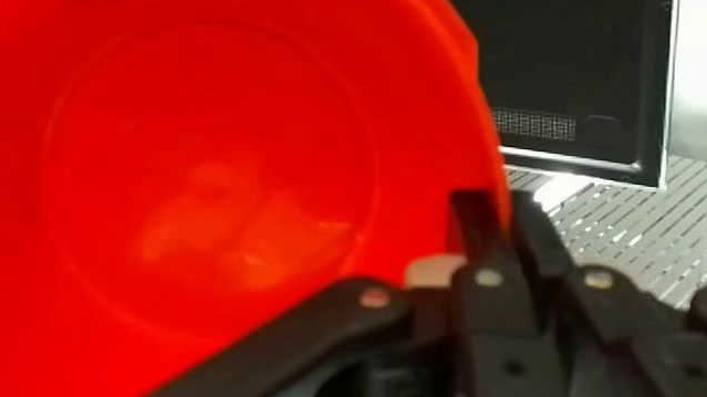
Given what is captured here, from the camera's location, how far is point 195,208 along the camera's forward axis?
219 millimetres

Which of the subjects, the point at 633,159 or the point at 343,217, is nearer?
the point at 343,217

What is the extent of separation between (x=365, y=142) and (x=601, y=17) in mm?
1026

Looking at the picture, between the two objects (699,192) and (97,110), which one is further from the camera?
(699,192)

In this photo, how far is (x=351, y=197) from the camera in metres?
0.213

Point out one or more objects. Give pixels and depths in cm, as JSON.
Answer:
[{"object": "orange bowl", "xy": [201, 171], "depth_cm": 21.5}]

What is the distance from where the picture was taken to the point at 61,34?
0.613 feet

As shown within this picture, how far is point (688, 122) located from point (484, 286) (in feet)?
23.975

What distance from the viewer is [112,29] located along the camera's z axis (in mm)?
192

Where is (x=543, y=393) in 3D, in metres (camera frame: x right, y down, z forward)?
(0.022, 0.022, 0.094)

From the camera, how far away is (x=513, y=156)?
1.328 meters

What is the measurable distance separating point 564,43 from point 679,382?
115.4 centimetres

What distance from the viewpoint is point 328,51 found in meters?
0.193

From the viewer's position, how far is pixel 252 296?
222mm

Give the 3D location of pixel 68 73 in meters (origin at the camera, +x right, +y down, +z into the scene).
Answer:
(-0.070, -0.031, 0.198)

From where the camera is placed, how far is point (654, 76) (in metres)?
1.133

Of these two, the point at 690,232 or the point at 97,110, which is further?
the point at 690,232

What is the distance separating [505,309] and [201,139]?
11.6 cm
